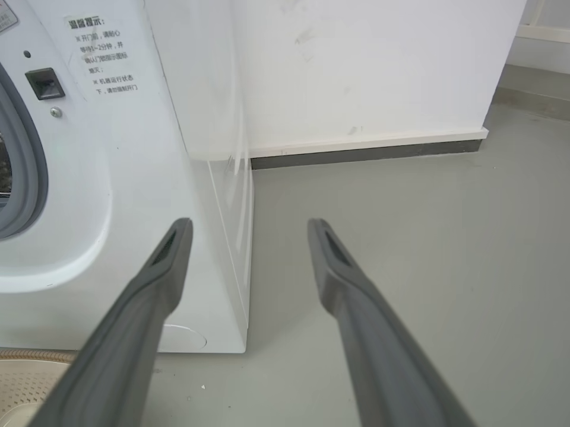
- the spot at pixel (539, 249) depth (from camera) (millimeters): 683
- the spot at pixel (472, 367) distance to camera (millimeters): 511
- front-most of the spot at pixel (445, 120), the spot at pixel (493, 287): spot at pixel (493, 287)
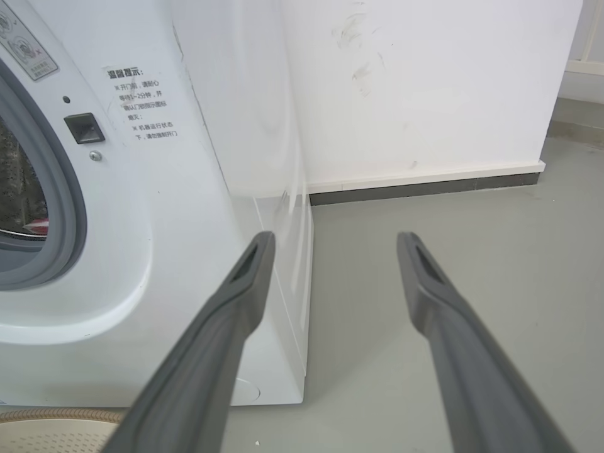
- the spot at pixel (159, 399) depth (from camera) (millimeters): 62
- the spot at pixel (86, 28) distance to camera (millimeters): 191
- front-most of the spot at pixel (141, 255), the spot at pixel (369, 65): spot at pixel (141, 255)
